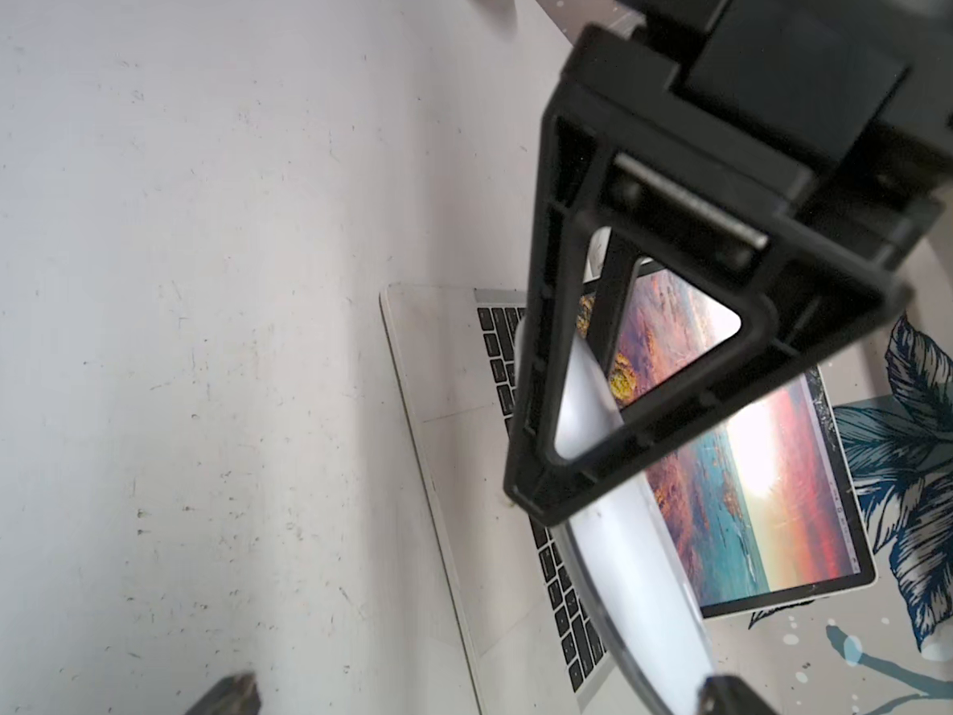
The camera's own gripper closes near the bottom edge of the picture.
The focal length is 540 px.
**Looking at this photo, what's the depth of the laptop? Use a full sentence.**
Looking through the camera, the laptop is about 0.469 meters away.

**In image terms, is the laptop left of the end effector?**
no

